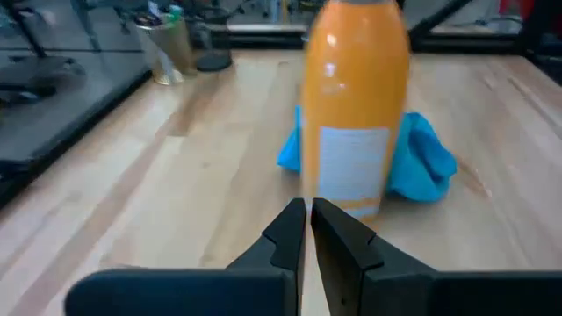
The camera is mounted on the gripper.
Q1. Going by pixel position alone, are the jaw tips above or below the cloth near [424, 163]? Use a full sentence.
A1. In the frame, the jaw tips are below the cloth near [424, 163].

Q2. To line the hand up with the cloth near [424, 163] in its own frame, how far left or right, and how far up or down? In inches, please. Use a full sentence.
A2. The alignment correction needed for the cloth near [424, 163] in the end effector's frame is 5.5 inches right and 2.0 inches down.

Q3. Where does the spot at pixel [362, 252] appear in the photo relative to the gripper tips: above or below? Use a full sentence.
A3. In the photo, the spot at pixel [362, 252] is below the gripper tips.

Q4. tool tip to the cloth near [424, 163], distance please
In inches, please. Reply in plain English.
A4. Straight-line range from the fingertips to the cloth near [424, 163]: 9.3 inches.

